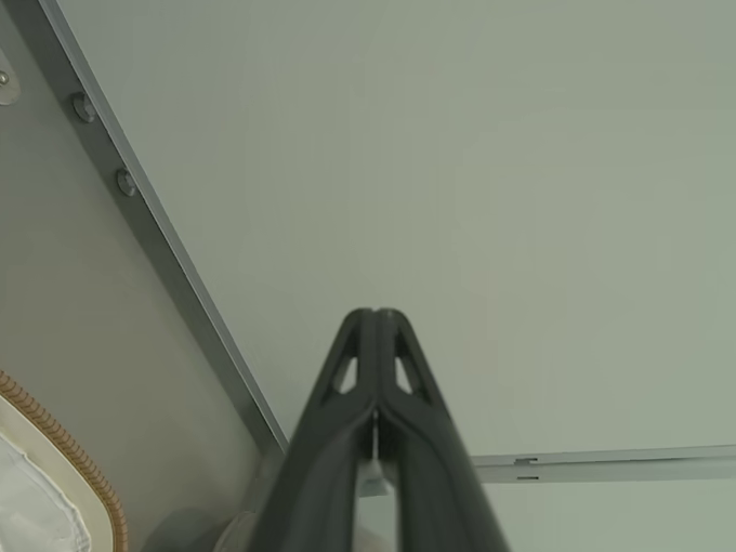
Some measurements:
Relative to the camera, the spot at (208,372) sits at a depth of 33.1in.
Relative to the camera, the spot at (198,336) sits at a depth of 32.4in.
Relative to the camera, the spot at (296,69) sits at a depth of 21.5in.
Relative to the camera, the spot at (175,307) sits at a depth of 30.8in.
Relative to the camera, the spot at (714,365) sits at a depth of 26.1in.
